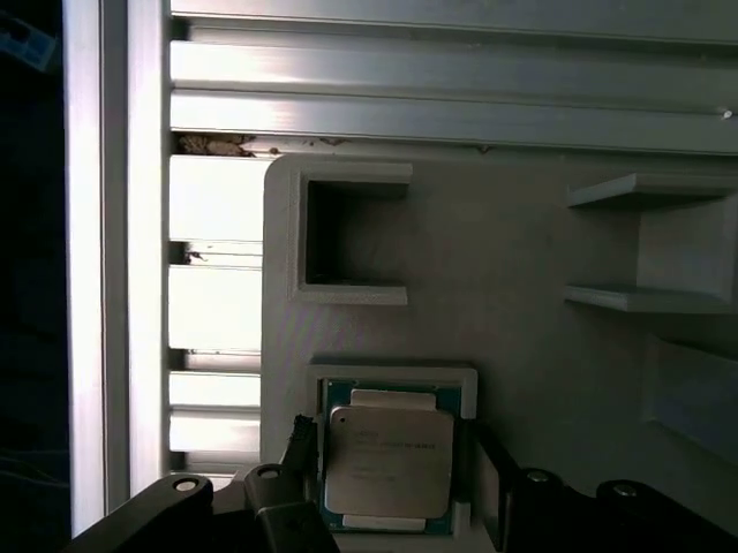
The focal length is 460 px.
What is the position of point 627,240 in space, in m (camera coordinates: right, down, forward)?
(0.094, -0.016, 0.163)

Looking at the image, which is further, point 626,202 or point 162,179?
point 162,179

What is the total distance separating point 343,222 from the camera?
16.2 centimetres

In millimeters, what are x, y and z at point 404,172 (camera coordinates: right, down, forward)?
(10, -30, 122)

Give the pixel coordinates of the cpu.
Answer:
(385, 461)

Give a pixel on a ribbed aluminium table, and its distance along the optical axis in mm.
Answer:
[404, 104], 165 mm

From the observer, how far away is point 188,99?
164 mm

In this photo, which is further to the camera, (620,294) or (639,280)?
(639,280)

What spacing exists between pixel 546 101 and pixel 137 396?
7.37 inches

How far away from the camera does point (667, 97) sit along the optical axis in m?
0.166

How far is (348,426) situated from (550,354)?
0.254 ft

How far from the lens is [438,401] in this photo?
15.5cm

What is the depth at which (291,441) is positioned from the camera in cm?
14.0

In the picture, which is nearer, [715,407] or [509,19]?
[715,407]

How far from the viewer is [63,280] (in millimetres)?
988

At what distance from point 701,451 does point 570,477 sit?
0.167 ft

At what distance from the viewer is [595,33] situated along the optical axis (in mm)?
163

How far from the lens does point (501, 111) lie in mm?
166

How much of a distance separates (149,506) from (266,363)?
0.075 metres

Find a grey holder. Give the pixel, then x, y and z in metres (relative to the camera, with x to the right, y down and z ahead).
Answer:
(519, 289), at (0.055, 0.002, 0.164)
